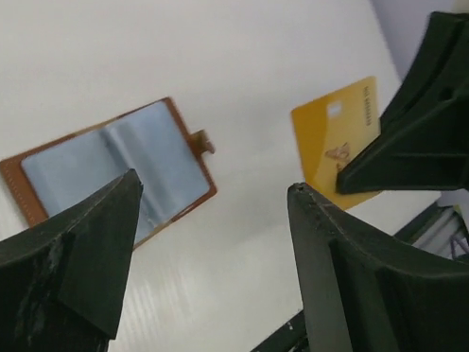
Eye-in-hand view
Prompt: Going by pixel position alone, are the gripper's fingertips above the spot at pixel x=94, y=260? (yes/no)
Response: Yes.

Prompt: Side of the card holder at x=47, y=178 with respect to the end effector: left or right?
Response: It's left for the card holder at x=47, y=178.

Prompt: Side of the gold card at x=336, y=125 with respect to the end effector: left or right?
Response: It's right for the gold card at x=336, y=125.

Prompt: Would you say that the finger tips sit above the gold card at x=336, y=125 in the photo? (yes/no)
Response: No.

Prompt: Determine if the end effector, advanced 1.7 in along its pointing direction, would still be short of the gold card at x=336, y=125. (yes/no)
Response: yes

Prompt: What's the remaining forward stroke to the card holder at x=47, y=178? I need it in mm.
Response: About 70 mm along the axis.

